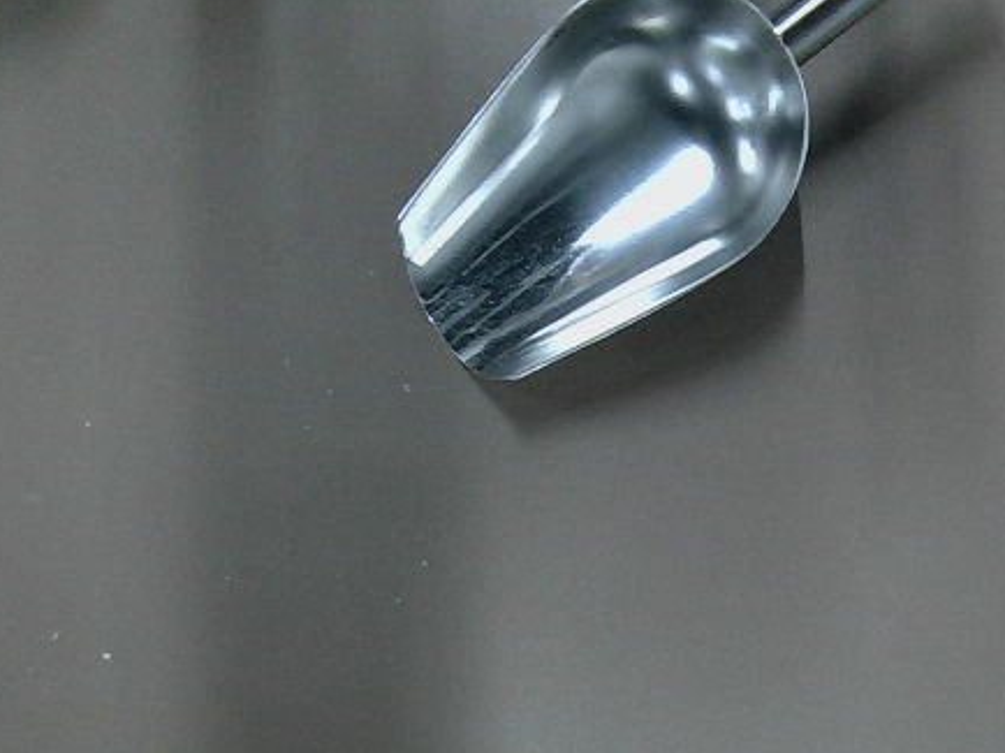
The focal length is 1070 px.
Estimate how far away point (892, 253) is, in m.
0.375
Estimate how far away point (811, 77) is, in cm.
37.6
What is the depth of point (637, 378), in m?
0.377
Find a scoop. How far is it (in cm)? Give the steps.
Position in the image: (605, 181)
Edges: (542, 39), (752, 248)
Size in pixels = √((752 − 542)² + (248 − 39)²) = 296 px
Real size ≈ 9.4 cm
Depth = focal length × real size ÷ size in pixels = 1070 × 9.4 ÷ 296 = 34.0 cm
